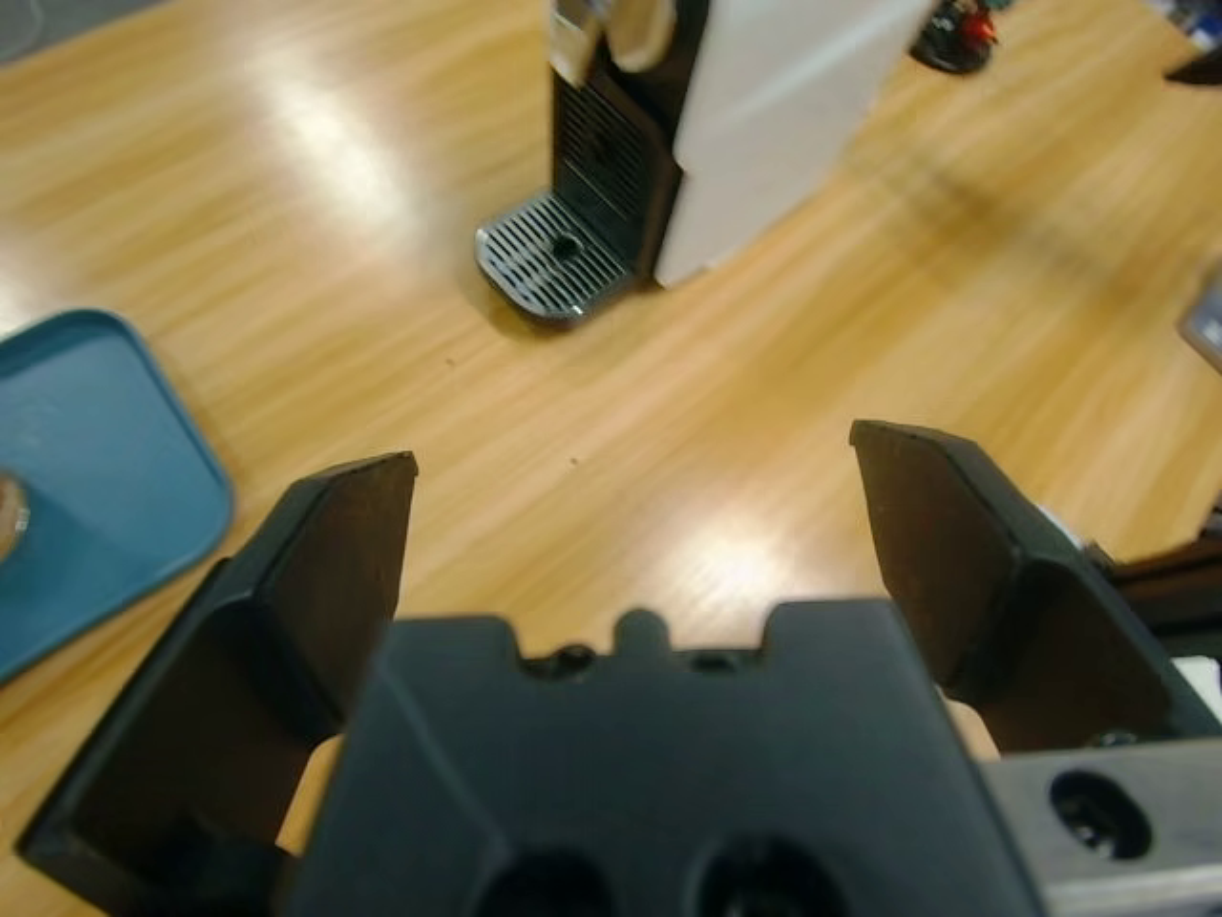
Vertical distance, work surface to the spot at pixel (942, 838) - 268mm
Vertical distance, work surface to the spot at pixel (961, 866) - 269mm
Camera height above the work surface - 310mm
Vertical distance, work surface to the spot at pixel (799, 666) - 258mm
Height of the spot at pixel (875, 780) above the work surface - 265mm
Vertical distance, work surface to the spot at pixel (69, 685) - 0mm
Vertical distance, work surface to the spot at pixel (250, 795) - 221mm
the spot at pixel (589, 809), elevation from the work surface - 262mm
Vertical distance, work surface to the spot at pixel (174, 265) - 0mm
